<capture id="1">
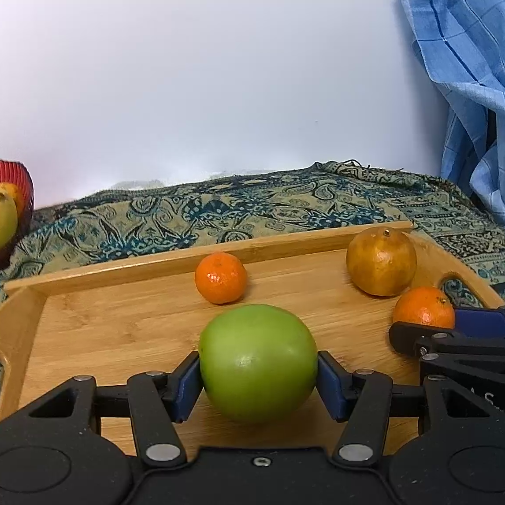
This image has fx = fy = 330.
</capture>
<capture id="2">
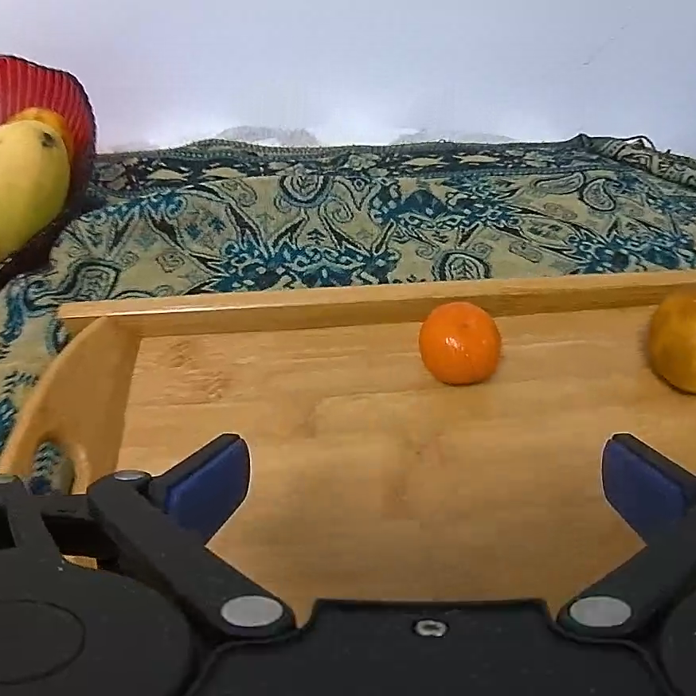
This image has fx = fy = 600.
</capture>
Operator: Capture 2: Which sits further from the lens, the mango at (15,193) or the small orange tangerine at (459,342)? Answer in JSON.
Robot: {"value": "mango"}
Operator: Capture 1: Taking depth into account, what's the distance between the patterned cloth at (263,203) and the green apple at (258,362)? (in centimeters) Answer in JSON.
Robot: {"value_cm": 29.3}
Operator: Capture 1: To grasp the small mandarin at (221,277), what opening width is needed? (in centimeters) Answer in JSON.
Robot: {"value_cm": 3.7}
